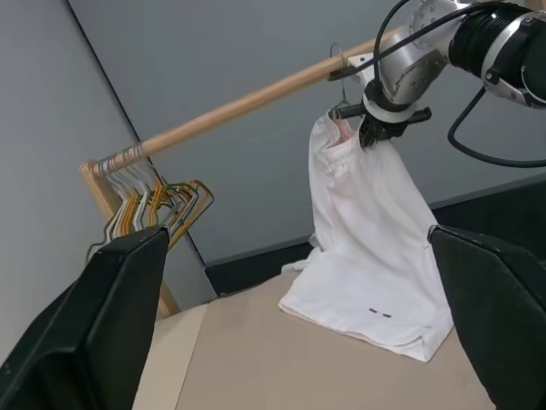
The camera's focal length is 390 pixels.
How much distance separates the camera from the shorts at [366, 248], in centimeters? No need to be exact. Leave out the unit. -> 61
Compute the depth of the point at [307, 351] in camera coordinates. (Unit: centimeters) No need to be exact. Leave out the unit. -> 49
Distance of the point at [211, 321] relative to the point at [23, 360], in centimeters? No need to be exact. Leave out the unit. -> 63
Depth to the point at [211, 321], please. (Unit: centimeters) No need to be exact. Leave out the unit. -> 66
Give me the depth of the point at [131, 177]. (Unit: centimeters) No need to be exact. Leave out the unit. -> 69
